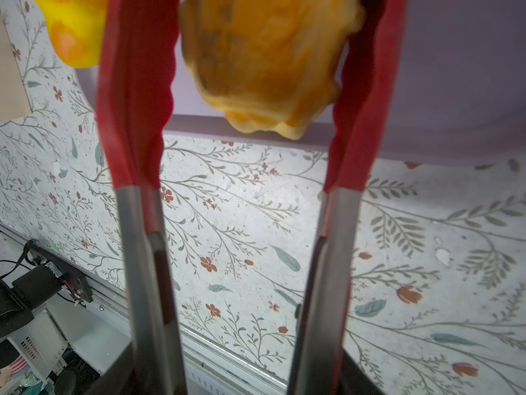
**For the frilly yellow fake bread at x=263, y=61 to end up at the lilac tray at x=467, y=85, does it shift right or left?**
right

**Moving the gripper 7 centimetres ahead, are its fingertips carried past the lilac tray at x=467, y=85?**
yes

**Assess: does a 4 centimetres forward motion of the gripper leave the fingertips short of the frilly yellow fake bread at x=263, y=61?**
no

